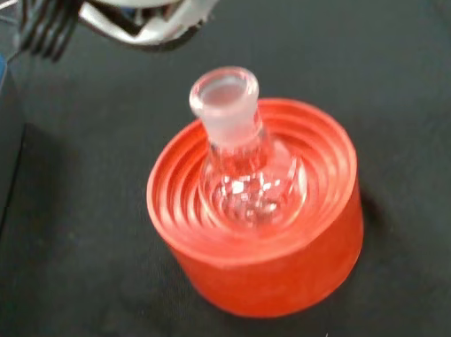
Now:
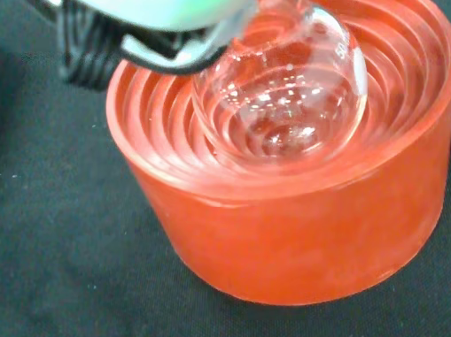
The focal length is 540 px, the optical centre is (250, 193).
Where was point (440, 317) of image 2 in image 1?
[358, 317]
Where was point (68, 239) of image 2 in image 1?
[119, 280]
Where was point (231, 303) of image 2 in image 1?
[232, 317]
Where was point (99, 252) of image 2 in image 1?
[142, 288]
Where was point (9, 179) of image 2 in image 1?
[67, 239]
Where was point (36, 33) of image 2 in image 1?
[65, 115]
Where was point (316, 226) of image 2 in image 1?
[280, 273]
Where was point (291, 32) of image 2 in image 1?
[258, 156]
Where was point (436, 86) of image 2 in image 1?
[344, 185]
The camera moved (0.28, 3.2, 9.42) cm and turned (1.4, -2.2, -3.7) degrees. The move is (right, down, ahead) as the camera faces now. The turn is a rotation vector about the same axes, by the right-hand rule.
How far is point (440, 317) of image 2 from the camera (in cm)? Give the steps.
Same point in image 1: (358, 317)
Lens distortion: small
Corrected for the turn = (358, 317) rotated by (-1.4, 2.2, 3.7) degrees = (372, 340)
Shift in x = 372 - 440 = -68 px
Pixels from centre = 372 - 250 = 122 px
Depth = (focal length · move right - pixels from centre · move ahead) / shift = (540 · 0.28 - 122 · 9.42) / (-68) = (151.2 - 1149.24) / (-68) = -998.04 / (-68) = 14.7 cm
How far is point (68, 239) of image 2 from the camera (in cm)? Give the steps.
Same point in image 1: (119, 280)
Lens distortion: small
Corrected for the turn = (119, 280) rotated by (-1.4, 2.2, 3.7) degrees = (135, 285)
Shift in x = 135 - 68 = 67 px
Pixels from centre = 135 - 250 = -115 px
Depth = (focal length · move right - pixels from centre · move ahead) / shift = (540 · 0.28 - (-115) · 9.42) / 67 = (151.2 - (-1083.3)) / 67 = 1234.5 / 67 = 18.4 cm
